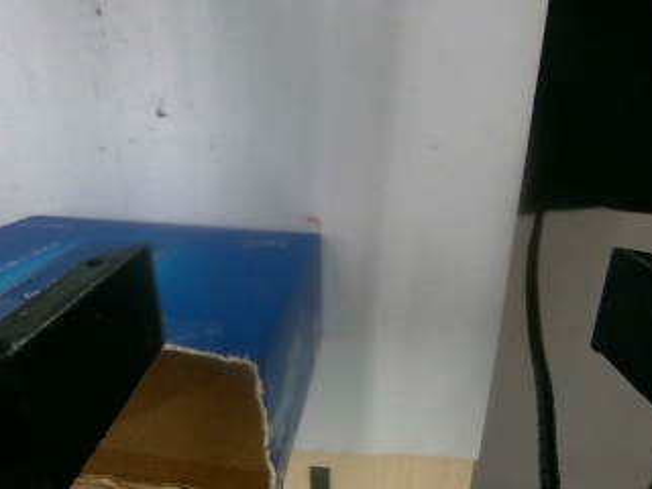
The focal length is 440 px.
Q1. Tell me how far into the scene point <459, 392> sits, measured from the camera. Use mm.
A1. Depth: 373 mm.

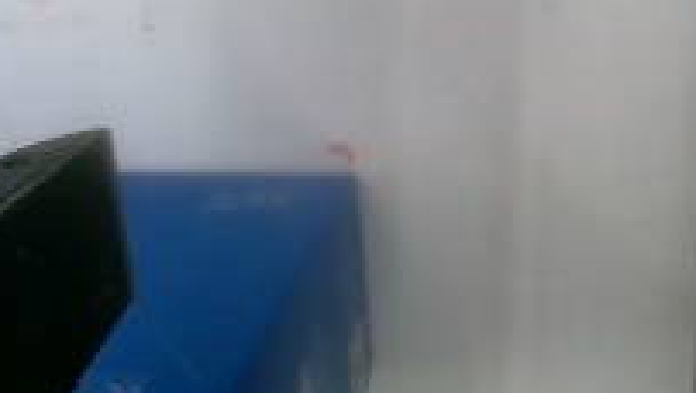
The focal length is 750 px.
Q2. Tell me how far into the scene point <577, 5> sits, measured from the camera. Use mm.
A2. Depth: 267 mm.

